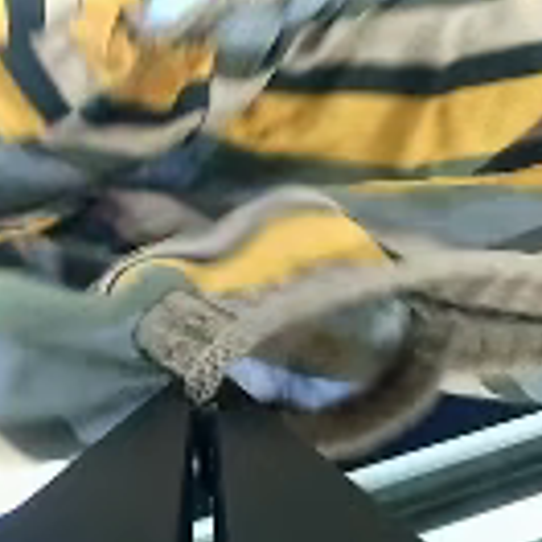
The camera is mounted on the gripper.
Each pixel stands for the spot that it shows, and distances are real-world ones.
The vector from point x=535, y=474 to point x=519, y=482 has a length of 1.0 centimetres.
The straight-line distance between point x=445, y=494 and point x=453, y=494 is 0.5 centimetres.
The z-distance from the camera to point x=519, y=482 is 50.8 centimetres.
